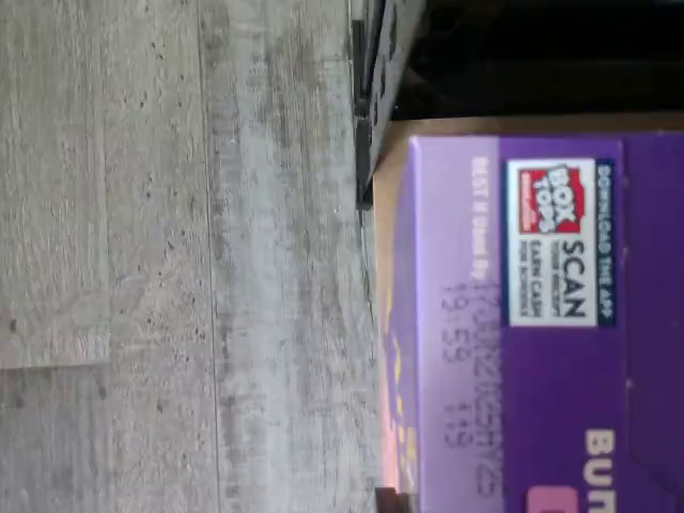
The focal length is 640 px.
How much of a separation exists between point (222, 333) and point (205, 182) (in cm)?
8.7

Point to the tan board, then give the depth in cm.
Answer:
(384, 183), 30.0 cm

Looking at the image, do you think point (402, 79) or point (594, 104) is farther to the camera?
point (594, 104)

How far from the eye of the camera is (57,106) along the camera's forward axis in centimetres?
36.7

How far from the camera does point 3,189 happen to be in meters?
0.364

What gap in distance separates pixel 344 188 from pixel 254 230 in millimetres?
57

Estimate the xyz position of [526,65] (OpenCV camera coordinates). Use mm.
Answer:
(66, -77, 245)

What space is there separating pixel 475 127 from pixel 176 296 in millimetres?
187

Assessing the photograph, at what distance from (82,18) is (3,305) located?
0.168m

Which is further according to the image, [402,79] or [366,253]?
[366,253]

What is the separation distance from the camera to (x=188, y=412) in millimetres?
362

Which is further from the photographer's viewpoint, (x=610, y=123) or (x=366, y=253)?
(x=366, y=253)

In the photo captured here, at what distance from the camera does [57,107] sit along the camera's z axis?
0.367 m

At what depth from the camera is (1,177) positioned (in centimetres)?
36.4

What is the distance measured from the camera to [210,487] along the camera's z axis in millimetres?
361

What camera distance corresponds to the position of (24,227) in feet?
1.192

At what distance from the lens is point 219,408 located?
36.3 cm

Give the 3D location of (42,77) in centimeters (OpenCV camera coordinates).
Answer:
(-17.5, -10.8, 36.7)
